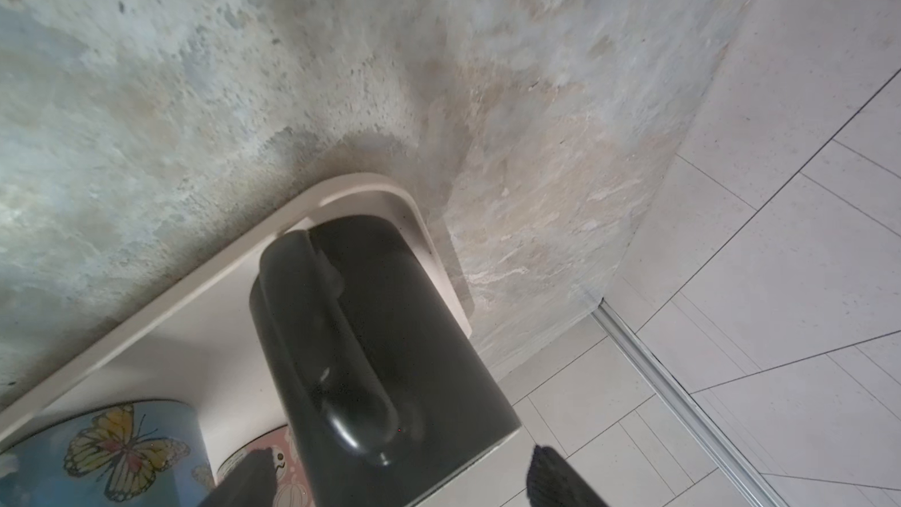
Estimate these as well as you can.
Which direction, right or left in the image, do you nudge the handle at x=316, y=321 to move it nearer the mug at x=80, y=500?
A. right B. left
B.
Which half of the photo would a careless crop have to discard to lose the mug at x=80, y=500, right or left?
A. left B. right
A.
